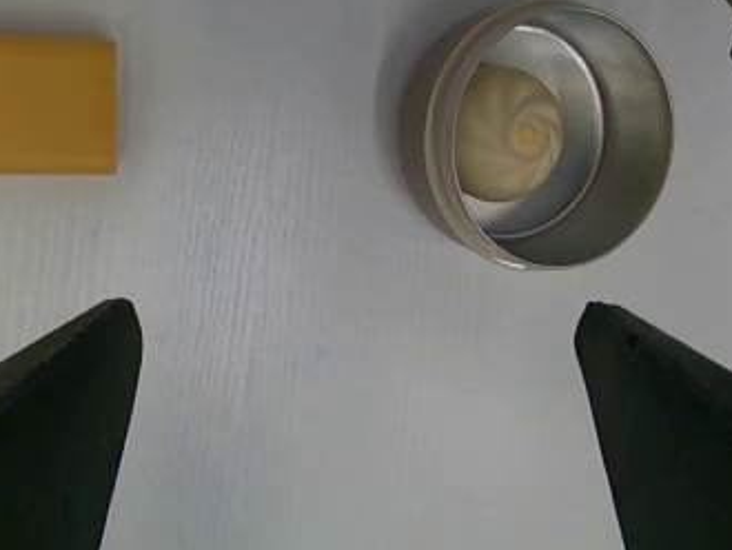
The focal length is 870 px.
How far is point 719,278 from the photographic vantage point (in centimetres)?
46.5

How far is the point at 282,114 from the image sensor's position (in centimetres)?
36.5

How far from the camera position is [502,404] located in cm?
43.4

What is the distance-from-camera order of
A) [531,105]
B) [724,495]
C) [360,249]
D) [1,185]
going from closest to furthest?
[724,495] < [1,185] < [531,105] < [360,249]

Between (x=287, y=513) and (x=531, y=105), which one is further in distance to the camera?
(x=287, y=513)

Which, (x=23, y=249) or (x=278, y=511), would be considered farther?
(x=278, y=511)

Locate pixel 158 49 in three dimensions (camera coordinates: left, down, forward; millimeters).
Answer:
(83, -91, 342)

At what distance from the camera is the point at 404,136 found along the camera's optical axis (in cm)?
37.8

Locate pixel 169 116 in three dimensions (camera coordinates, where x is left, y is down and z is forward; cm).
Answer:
(8.0, -6.5, 34.9)

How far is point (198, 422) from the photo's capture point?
1.252 ft

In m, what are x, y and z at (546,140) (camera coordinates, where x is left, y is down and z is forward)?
(-0.077, -0.057, 0.365)

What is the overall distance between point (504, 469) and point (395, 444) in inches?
2.48

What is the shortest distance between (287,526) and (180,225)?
150 mm

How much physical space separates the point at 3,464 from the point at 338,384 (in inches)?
12.11

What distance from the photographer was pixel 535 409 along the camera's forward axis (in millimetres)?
441

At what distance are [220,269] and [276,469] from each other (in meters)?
0.097

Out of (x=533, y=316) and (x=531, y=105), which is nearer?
(x=531, y=105)

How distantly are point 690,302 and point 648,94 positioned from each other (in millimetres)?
134

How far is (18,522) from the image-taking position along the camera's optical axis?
0.100 m

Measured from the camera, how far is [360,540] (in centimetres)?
42.2

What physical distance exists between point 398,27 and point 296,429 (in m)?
0.186

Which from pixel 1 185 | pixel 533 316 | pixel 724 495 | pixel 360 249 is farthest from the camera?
pixel 533 316

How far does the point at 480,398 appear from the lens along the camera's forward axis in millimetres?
428
